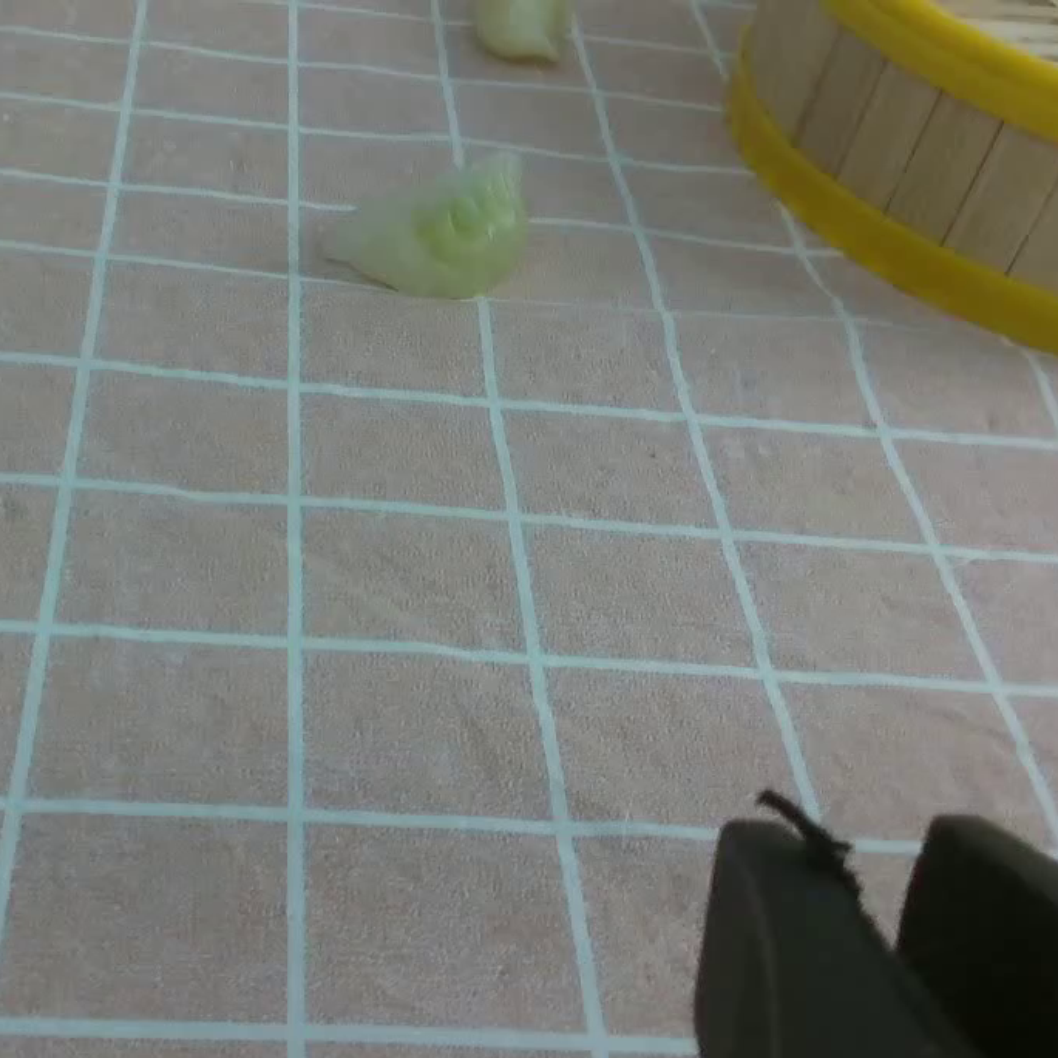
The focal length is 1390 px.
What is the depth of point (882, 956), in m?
0.09
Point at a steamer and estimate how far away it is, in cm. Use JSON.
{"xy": [1009, 203], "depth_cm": 36.1}
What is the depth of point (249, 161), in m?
0.40
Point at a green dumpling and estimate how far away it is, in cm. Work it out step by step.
Pixel: (445, 237)
Edges: (360, 274), (523, 209)
Size in the image = sqrt((523 - 360)**2 + (274 - 209)**2) = 175 px
Actual size ~ 4.6 cm
Depth = focal length * actual size / size in the image = 1390 * 4.6 / 175 = 36.5 cm
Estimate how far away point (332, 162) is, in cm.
40.3
